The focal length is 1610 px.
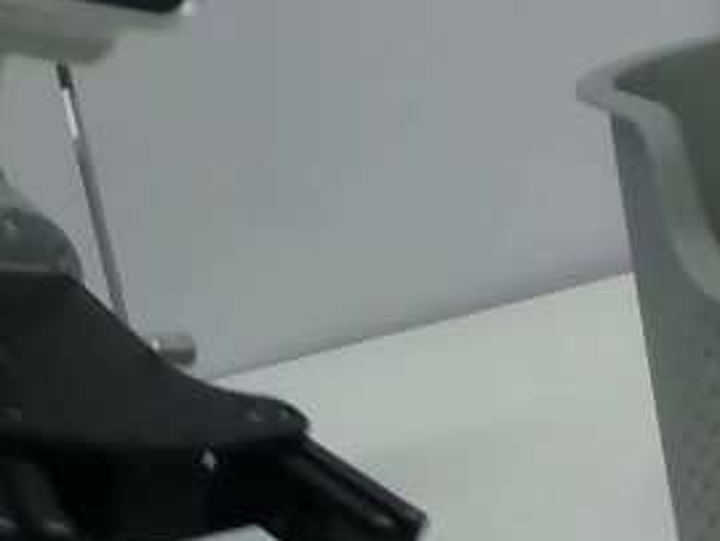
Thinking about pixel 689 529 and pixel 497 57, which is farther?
pixel 497 57

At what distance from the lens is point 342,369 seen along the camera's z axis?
0.829 m

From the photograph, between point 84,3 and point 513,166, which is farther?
point 513,166

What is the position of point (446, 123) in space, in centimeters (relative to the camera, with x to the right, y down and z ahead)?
(4.4, -7.6, 84.1)

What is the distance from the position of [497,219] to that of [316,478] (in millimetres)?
484

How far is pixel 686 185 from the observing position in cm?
40.0

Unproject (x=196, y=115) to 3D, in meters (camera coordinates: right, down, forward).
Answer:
(-0.081, -0.077, 0.801)

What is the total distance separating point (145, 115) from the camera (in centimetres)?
79.3

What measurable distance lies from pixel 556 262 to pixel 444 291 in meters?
0.064

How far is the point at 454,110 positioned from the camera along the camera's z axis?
839mm

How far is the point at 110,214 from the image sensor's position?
2.631 feet

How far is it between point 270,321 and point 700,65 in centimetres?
40.9

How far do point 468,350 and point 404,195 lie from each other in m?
0.088

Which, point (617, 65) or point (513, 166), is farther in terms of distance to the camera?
point (513, 166)

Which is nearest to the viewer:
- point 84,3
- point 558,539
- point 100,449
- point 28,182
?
point 100,449

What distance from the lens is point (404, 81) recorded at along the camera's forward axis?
827mm

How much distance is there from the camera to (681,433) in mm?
447

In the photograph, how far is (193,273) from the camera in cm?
82.3

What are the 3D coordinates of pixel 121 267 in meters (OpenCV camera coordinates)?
(-0.121, -0.001, 0.812)

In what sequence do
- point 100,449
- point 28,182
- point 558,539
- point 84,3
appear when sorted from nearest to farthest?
point 100,449 → point 84,3 → point 558,539 → point 28,182

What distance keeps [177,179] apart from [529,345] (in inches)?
7.62

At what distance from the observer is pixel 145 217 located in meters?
0.808

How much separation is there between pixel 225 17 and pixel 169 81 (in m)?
0.042
